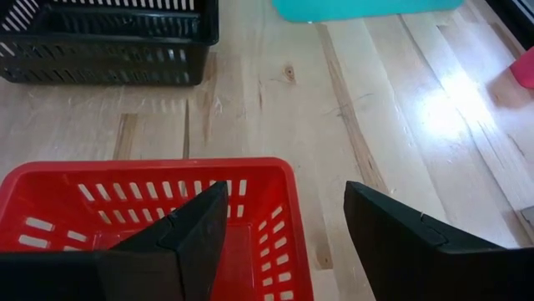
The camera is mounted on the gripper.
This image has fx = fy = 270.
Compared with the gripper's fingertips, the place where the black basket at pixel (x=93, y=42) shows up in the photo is higher.
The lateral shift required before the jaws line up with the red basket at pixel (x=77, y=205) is 9.8 cm left.
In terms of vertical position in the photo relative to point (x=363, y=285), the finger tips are further up.
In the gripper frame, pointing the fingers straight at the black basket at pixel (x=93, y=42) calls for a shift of 10.8 cm left and 5.9 cm up.
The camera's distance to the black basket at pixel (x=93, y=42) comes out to 15.4 cm.
